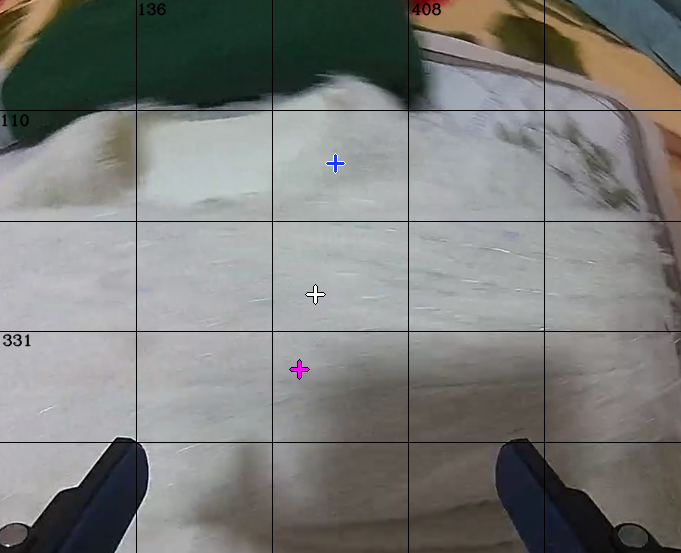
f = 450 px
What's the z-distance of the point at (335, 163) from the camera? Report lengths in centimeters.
~27.5 cm
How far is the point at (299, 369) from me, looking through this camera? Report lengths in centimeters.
~22.2 cm
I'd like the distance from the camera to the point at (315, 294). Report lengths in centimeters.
~24.2 cm
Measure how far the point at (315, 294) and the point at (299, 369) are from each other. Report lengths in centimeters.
~4.3 cm
